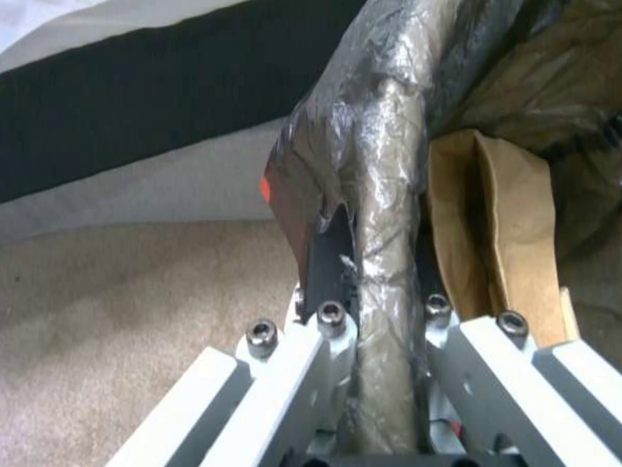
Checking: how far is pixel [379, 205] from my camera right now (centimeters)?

9.8 centimeters

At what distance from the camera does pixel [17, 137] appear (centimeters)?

33.5 centimeters

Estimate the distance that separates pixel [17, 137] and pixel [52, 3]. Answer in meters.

0.147 meters

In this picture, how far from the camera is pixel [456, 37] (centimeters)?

12.3 centimeters

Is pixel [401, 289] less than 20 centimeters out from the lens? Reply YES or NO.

YES

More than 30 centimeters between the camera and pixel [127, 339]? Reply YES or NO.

YES

